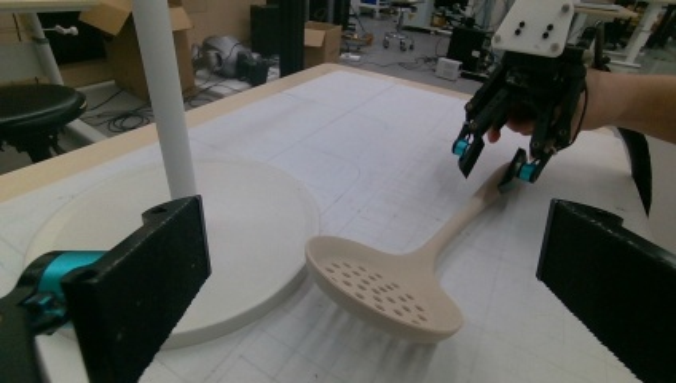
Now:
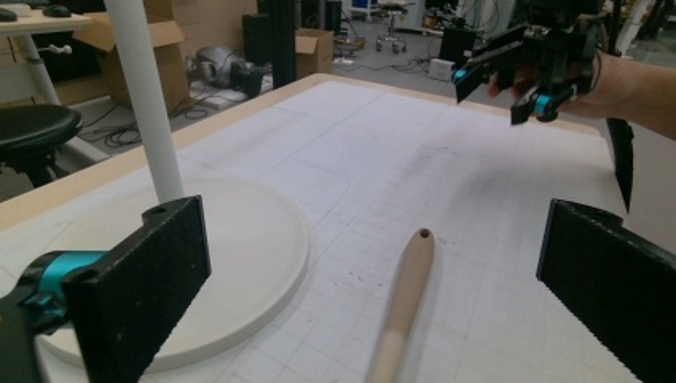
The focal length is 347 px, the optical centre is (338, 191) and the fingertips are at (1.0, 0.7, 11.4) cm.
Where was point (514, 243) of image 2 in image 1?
[530, 237]
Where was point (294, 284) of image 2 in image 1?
[303, 269]
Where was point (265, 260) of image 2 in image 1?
[274, 243]
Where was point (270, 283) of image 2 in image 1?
[279, 266]
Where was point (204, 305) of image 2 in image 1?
[212, 286]
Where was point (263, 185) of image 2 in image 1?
[273, 169]
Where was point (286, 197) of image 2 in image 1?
[296, 180]
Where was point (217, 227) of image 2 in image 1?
[226, 209]
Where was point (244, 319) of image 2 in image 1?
[253, 301]
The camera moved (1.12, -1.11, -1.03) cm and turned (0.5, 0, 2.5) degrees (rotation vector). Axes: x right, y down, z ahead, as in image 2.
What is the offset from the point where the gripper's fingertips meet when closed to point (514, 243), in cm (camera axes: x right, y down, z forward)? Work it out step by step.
In image 1: (530, 237)
Lens distortion: small
With the camera's turn undone = (530, 237) rotated by (-0.5, 0, -2.5) degrees = (532, 232)
Parallax in x = 532 - 514 = 18 px
Pixels from centre = 532 - 338 = 194 px
Depth = (focal length * move right - pixels from centre * move ahead) / parallax = (347 * 1.12 - 194 * (-1.03)) / 18 = (388.64 - (-199.82)) / 18 = 588.46 / 18 = 32.7 cm
Right of the camera = (x - centre x) * depth / focal length = (514 - 338) * 32.7 / 347 = 16.6 cm
Down from the camera = (y - centre y) * depth / focal length = (243 - 191) * 32.7 / 347 = 4.9 cm
Offset = (right, down, depth) - fingertips = (16.6, 4.9, 32.7) - (1.0, 0.7, 11.4) = (15.6, 4.2, 21.3) cm
Between the fingers? no
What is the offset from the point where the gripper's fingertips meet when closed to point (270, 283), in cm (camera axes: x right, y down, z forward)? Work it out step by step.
In image 1: (279, 266)
Lens distortion: small, but there's too little parallax to triangulate reliably
Depth ≈ 25.5 cm
Right of the camera = (x - centre x) * depth / focal length = (270 - 338) * 25.5 / 347 = -5.0 cm
Down from the camera = (y - centre y) * depth / focal length = (283 - 191) * 25.5 / 347 = 6.8 cm
Offset = (right, down, depth) - fingertips = (-5.0, 6.8, 25.5) - (1.0, 0.7, 11.4) = (-6.0, 6.1, 14.1) cm
Between the fingers? no
